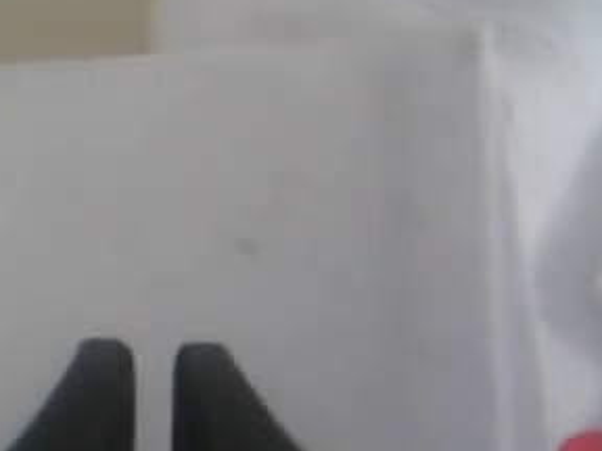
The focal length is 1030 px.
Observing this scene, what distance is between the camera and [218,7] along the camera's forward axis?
0.186 meters

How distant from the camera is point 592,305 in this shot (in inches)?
8.79

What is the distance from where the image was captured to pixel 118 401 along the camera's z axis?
0.097m

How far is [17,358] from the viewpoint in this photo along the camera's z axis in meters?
0.164

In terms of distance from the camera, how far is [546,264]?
22.0cm

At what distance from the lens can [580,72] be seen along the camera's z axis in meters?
0.208
